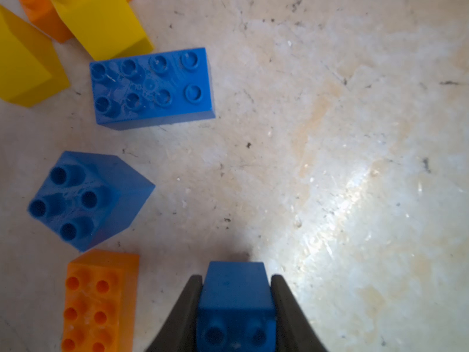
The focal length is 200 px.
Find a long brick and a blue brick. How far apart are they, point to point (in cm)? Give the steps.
Long brick: at (151, 89), depth ≈ 10.6 cm
Blue brick: at (235, 305), depth ≈ 7.2 cm
Gap in the image plane ≈ 9.8 cm
Depth gap = 10.6 - 7.2 = 3.4 cm
Total distance = sqrt(gap in the image plane^2 + depth gap^2) = sqrt(9.8^2 + 3.4^2) = 10.4 cm
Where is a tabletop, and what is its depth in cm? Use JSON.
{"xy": [346, 152], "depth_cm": 12.6}
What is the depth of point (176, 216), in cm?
12.7
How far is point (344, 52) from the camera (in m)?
0.12
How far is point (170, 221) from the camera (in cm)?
12.7
